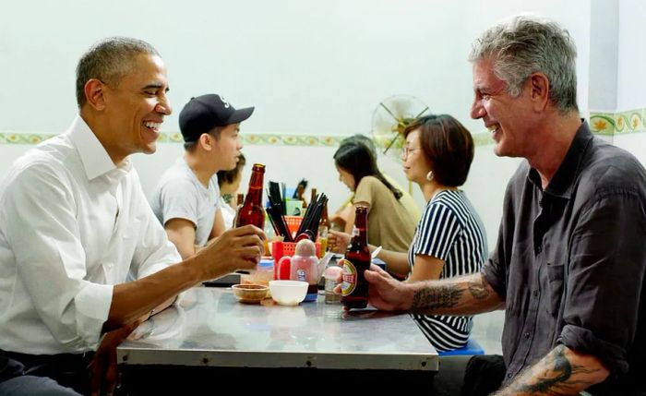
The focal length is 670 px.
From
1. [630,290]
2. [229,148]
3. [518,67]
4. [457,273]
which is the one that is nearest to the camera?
[630,290]

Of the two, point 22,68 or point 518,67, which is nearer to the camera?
point 518,67

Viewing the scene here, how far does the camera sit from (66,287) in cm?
164

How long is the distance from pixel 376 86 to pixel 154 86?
3.80m

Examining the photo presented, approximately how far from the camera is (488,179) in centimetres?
481

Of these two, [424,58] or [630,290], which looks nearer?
[630,290]

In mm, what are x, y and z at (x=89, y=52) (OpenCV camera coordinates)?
(-728, -454, 2088)

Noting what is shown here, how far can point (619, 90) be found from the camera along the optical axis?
10.2 ft

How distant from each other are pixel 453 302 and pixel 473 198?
331 cm

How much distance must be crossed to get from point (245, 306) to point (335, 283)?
0.87 ft

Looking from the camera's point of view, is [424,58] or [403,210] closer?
[403,210]

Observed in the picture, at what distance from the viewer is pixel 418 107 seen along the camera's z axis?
16.8ft

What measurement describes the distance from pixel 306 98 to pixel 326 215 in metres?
2.33

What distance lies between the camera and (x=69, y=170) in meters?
1.84

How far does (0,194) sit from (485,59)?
4.28 feet

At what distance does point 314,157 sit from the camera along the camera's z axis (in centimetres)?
571

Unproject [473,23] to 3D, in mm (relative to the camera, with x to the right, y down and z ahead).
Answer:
(1225, -1416, 5449)

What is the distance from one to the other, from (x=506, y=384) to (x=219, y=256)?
2.57 ft

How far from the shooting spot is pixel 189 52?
5.59 metres

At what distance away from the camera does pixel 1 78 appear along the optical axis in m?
5.40

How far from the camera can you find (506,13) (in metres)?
4.57

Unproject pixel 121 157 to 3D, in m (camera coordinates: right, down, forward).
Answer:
(-0.62, -0.13, 2.07)

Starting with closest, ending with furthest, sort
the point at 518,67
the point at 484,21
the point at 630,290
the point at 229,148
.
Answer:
the point at 630,290 → the point at 518,67 → the point at 229,148 → the point at 484,21
